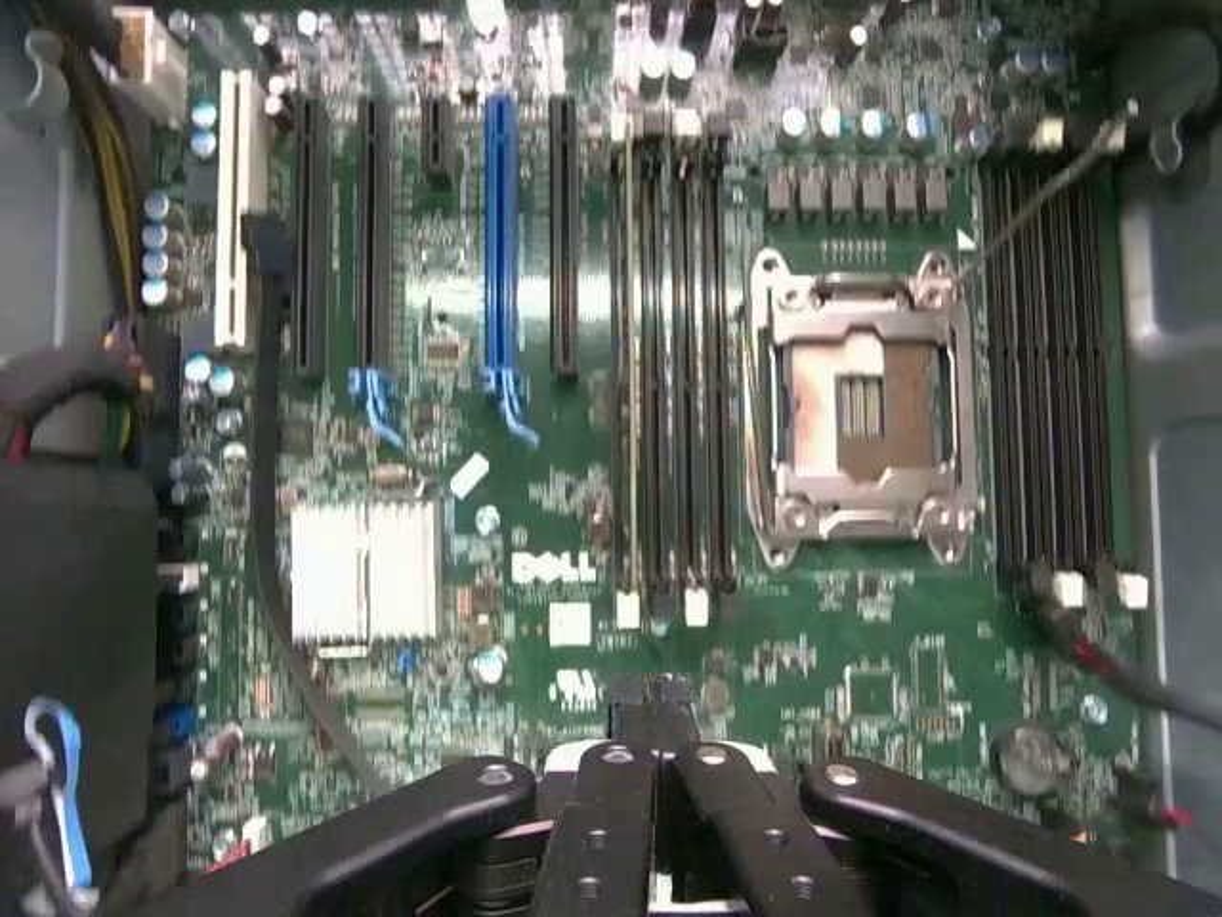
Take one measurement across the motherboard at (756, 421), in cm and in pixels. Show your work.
Actual span ≈ 30.8 cm
Opposite edges: (184, 437), (1123, 411)
Span in the image = sqrt((1123 - 184)^2 + (437 - 411)^2) = 939 px
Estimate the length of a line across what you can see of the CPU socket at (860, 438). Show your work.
Actual span ≈ 8.5 cm
Opposite edges: (857, 274), (863, 537)
Span in the image = sqrt((863 - 857)^2 + (537 - 274)^2) = 263 px
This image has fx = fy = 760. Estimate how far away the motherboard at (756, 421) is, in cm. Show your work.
Depth = focal length * actual span / span in the image = 760 * 30.8 / 939 = 24.9 cm
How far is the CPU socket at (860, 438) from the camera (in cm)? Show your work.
Depth = focal length * actual span / span in the image = 760 * 8.5 / 263 = 24.6 cm
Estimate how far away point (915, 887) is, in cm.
9.2
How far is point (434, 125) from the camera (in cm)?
24.0
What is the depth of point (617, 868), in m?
0.078
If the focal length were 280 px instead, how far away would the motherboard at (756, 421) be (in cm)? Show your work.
Depth = focal length * actual span / span in the image = 280 * 30.8 / 939 = 9.2 cm
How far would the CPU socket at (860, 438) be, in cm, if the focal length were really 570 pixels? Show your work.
Depth = focal length * actual span / span in the image = 570 * 8.5 / 263 = 18.4 cm
